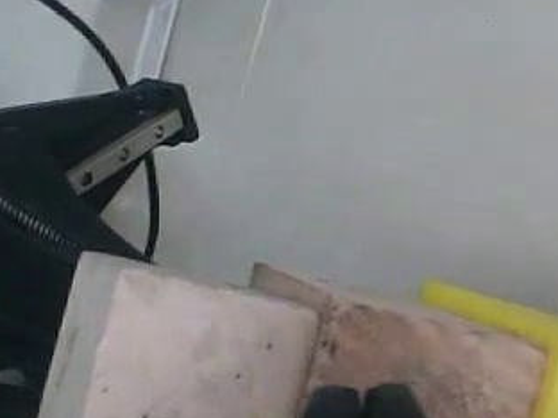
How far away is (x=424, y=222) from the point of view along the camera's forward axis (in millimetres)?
497

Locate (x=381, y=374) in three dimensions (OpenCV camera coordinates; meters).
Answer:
(0.019, 0.031, 0.166)

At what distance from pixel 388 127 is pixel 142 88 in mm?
303

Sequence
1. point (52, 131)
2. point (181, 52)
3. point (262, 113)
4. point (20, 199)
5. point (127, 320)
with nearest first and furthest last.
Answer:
point (127, 320), point (20, 199), point (52, 131), point (262, 113), point (181, 52)

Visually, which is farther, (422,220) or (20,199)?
(422,220)

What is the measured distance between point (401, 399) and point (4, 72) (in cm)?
181.9

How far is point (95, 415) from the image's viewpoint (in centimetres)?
15.6

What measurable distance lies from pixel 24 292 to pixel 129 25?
1336 mm

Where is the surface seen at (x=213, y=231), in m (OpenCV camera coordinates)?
(-0.061, 0.021, 0.835)

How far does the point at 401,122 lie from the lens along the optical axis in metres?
0.552

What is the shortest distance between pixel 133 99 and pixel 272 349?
0.453 ft

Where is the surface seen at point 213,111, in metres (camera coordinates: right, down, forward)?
(-0.069, -0.103, 0.943)

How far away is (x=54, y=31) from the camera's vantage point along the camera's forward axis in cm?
186.6

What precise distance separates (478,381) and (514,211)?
268 millimetres

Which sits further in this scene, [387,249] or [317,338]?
[387,249]

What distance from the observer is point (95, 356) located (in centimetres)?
15.5

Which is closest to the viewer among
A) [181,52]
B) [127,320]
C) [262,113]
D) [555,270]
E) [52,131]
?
[127,320]

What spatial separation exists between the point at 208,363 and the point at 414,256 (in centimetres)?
34.8

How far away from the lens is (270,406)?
0.542ft

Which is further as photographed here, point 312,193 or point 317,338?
point 312,193

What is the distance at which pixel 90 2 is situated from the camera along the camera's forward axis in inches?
73.42

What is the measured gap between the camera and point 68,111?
0.267 metres

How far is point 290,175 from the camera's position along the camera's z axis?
697 mm
